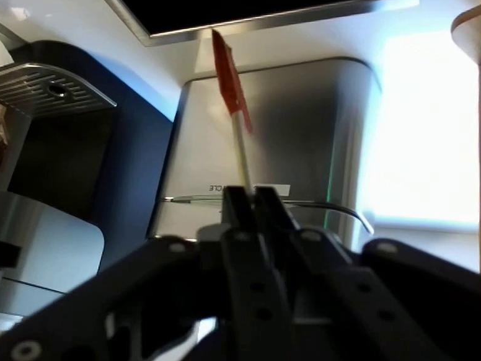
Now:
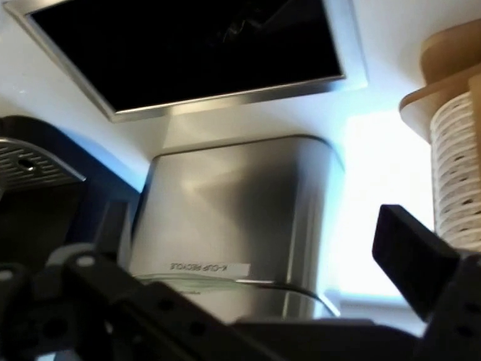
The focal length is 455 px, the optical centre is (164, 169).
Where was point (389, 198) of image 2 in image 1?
[422, 121]
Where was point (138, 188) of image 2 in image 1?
[169, 114]
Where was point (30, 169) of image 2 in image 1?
[61, 95]
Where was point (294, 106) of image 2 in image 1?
[336, 27]
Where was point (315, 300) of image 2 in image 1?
[355, 218]
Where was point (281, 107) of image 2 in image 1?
[323, 28]
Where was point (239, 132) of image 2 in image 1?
[276, 55]
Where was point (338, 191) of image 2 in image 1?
[375, 114]
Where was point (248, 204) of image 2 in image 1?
[286, 127]
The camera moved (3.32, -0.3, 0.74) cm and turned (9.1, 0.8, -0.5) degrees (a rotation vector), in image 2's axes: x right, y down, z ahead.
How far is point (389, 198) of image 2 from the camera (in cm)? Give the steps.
Same point in image 1: (422, 121)
Lens distortion: small
With the camera's turn undone = (422, 121) rotated by (-9.1, -0.8, 0.5) degrees = (413, 196)
Shift in x = 413 - 389 = 24 px
Pixels from centre = 413 - 164 = 249 px
Depth = (focal length · move right - pixels from centre · move ahead) / shift = (455 · 3.32 - 249 · 0.74) / 24 = (1510.6 - 184.26) / 24 = 1326.34 / 24 = 55.3 cm
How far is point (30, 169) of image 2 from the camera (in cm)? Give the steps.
Same point in image 1: (61, 95)
Lens distortion: small
With the camera's turn undone = (61, 95) rotated by (-9.1, -0.8, 0.5) degrees = (56, 167)
Shift in x = 56 - 30 = 26 px
Pixels from centre = 56 - 164 = -108 px
Depth = (focal length · move right - pixels from centre · move ahead) / shift = (455 · 3.32 - (-108) · 0.74) / 26 = (1510.6 - (-79.92)) / 26 = 1590.52 / 26 = 61.2 cm
